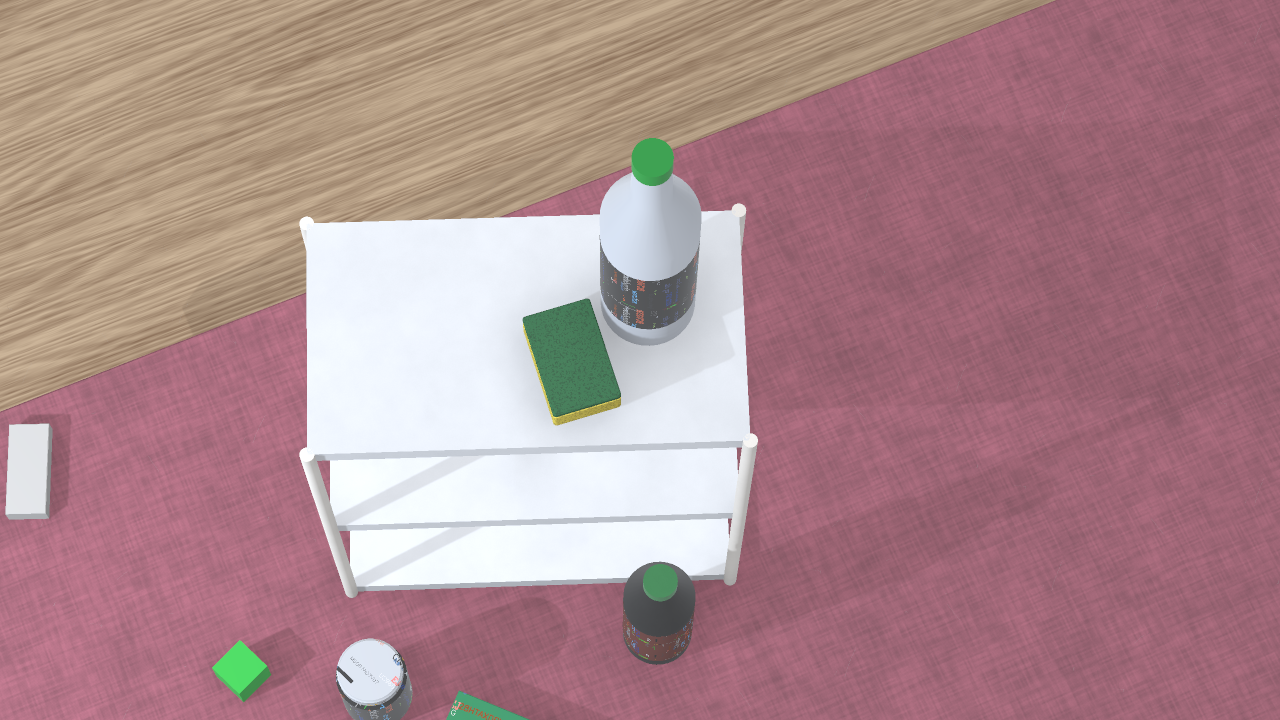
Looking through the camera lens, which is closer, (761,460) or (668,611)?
(668,611)

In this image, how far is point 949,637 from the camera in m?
2.797

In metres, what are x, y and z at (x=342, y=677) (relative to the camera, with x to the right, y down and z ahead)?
(-0.262, 0.280, 2.675)

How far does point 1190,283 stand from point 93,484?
1.059m

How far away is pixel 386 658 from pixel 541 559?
19.5 centimetres

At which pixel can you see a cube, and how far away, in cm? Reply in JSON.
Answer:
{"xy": [241, 671], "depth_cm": 274.5}

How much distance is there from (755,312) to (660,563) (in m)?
0.327

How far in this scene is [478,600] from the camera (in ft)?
9.200

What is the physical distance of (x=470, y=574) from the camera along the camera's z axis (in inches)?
109.98

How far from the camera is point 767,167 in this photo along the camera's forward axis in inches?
115.94

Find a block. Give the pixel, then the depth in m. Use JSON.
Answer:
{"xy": [29, 471], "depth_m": 2.820}

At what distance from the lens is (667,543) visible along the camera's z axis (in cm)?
280.5

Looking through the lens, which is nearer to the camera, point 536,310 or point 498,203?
point 536,310

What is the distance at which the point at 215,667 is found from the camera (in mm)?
2746

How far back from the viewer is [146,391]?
9.403 feet

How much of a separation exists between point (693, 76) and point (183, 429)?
45.96 inches

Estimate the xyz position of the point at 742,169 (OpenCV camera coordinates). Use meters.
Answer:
(0.099, -0.185, 2.944)

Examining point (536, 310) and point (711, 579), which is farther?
point (711, 579)

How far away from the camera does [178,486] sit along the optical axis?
283.7 cm
